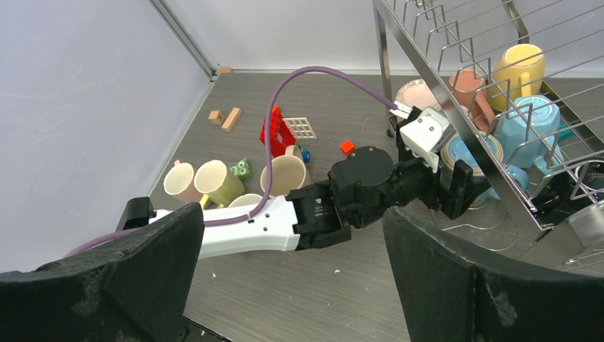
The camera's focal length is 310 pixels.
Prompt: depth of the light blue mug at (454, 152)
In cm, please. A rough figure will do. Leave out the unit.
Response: 39

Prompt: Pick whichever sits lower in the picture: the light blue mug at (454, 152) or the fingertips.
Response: the fingertips

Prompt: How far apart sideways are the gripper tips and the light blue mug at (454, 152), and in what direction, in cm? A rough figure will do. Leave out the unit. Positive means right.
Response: 20

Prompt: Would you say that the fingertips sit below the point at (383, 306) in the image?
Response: no

